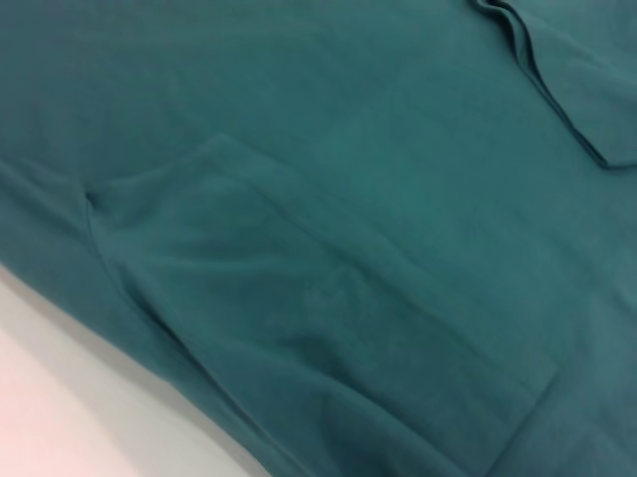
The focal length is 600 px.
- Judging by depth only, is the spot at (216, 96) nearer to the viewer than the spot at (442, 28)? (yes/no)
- Yes.
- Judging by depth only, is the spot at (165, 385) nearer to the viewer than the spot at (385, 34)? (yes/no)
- Yes.
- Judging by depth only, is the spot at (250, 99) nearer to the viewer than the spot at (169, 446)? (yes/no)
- No.
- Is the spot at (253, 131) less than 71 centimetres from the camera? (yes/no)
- Yes.
